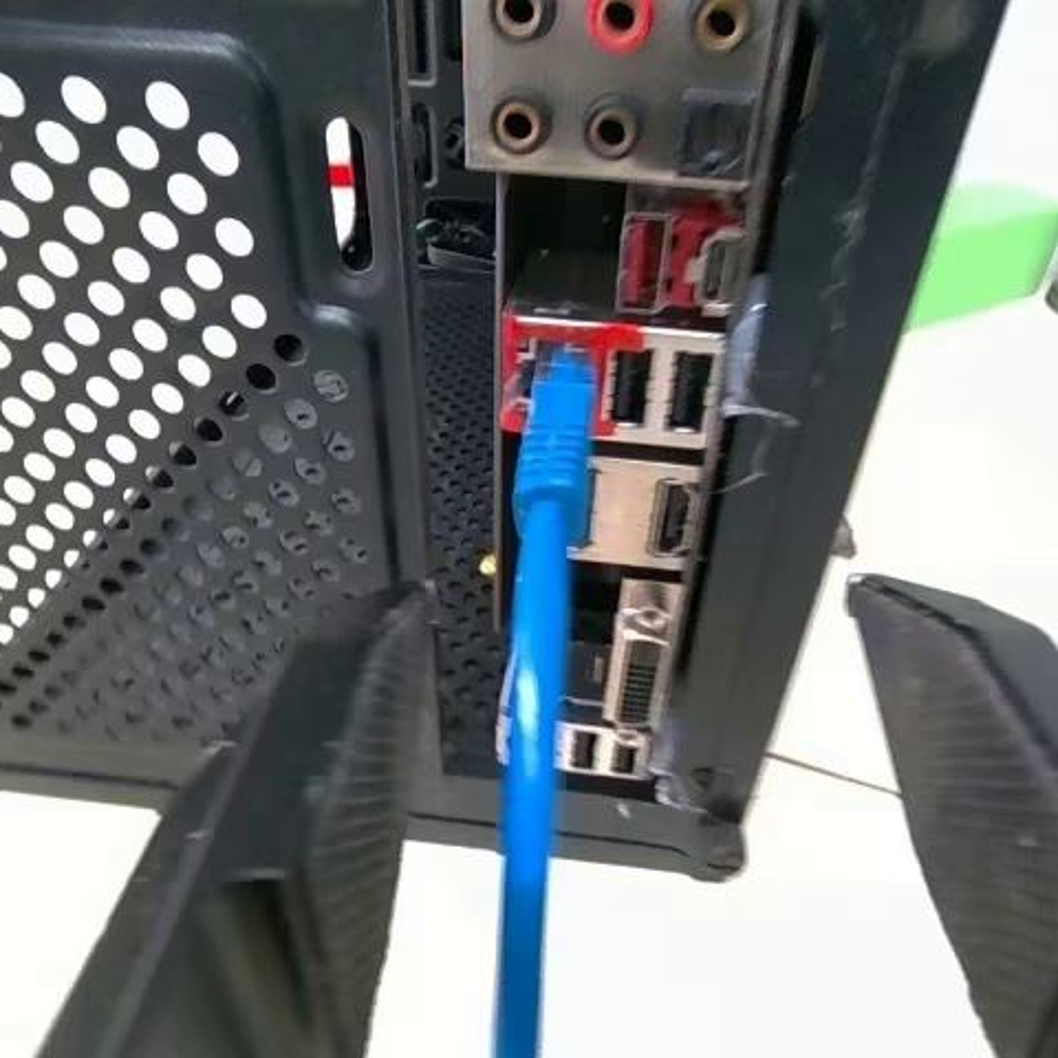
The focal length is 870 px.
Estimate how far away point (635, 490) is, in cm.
13.8
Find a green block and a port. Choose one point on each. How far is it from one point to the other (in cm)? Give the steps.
Green block: at (999, 230), depth ~ 41.6 cm
Port: at (627, 364), depth ~ 12.5 cm
Gap across the image ~ 23.8 cm
Depth gap = 41.6 - 12.5 = 29.1 cm
Distance = sqrt(gap across the image**2 + depth gap**2) = sqrt(23.8**2 + 29.1**2) = 37.6 cm
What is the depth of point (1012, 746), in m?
0.070
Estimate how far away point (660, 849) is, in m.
0.201
